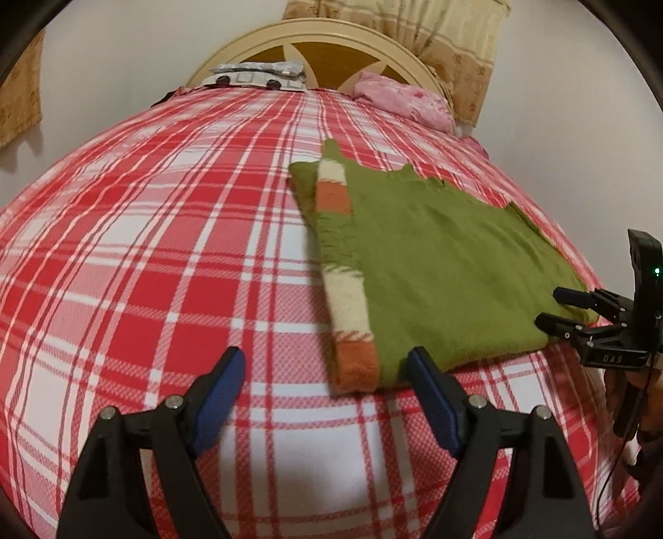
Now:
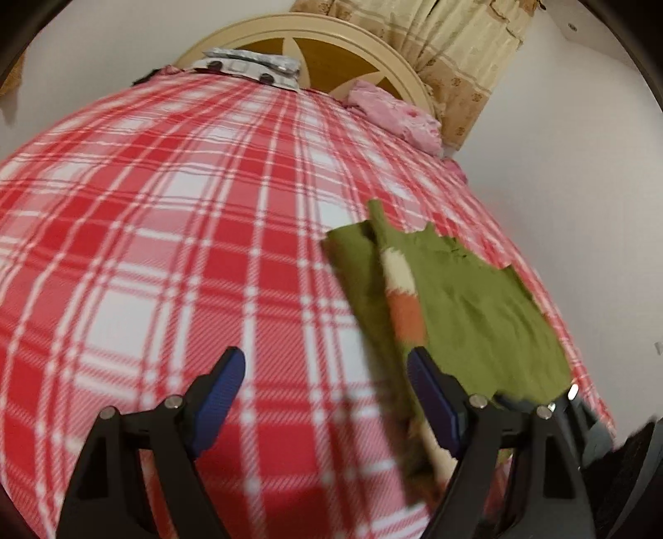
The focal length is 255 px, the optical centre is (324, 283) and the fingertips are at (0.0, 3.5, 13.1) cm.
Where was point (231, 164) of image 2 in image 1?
[223, 142]
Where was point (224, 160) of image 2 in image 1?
[218, 141]
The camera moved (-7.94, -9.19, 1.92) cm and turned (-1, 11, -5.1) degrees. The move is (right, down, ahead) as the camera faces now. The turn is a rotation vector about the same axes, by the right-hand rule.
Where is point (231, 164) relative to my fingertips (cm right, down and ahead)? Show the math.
Match in image 1: (223, 142)
Lens distortion: too large to triangulate
Depth: about 27.0 cm
Right of the camera: about -11.2 cm
Down from the camera: about -14.4 cm
Offset = (right, down, depth) - fingertips = (-11.2, -14.4, 27.0) - (0.0, 3.5, 13.1) = (-11.2, -17.9, 13.9) cm
Between the fingers? no
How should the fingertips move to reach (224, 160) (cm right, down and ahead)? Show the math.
Match in image 1: (218, 141)
Lens distortion: too large to triangulate
Depth: about 27.0 cm
Right of the camera: about -12.3 cm
Down from the camera: about -15.0 cm
Offset = (right, down, depth) - fingertips = (-12.3, -15.0, 27.0) - (0.0, 3.5, 13.1) = (-12.3, -18.5, 13.9) cm
Between the fingers? no
